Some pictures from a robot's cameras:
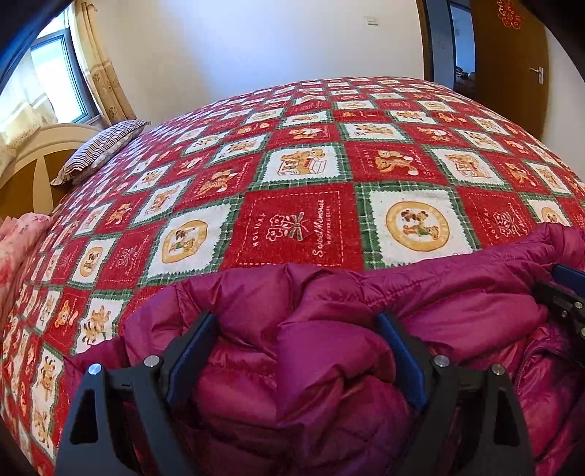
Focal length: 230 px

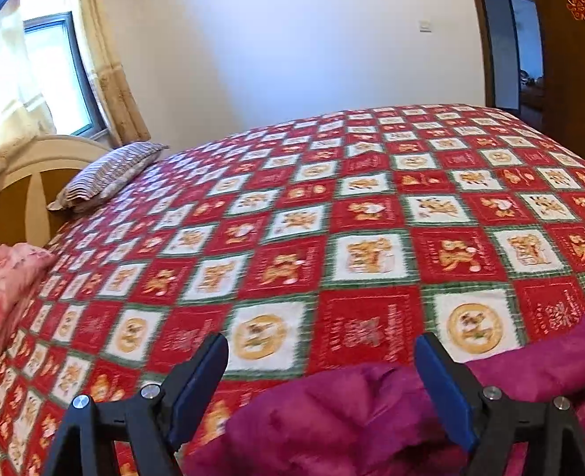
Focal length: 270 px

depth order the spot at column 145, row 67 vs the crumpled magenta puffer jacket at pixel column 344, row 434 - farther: the spot at column 145, row 67
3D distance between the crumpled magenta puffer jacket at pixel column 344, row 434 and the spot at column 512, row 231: 30.1 cm
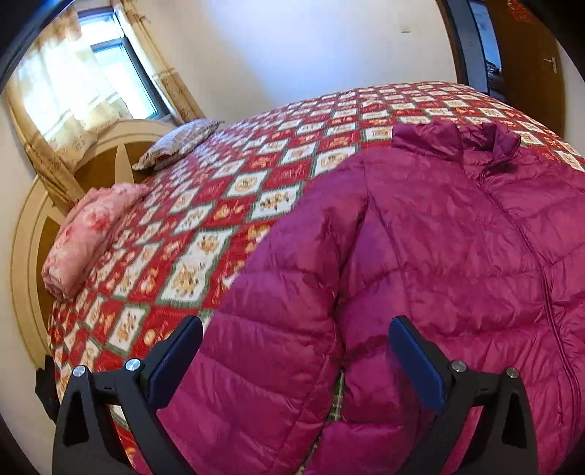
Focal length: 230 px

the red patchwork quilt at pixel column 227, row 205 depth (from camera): 42.5 cm
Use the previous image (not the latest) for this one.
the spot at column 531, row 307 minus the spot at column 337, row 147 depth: -45.9 cm
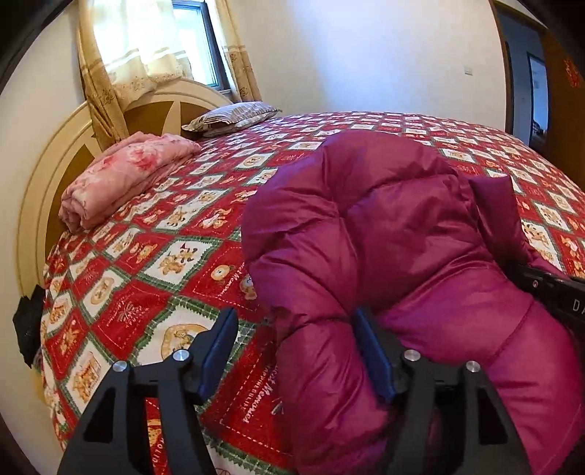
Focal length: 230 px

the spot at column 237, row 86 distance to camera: 141.7 cm
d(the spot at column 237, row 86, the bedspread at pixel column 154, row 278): 183.0 cm
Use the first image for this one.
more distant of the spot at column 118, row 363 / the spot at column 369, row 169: the spot at column 369, row 169
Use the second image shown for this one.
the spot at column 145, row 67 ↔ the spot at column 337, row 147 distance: 187.7 cm
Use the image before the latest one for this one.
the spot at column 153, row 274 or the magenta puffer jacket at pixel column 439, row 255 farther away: the spot at column 153, row 274
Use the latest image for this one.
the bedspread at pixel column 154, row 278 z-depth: 23.1 cm
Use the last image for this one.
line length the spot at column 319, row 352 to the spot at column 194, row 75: 196.7 cm
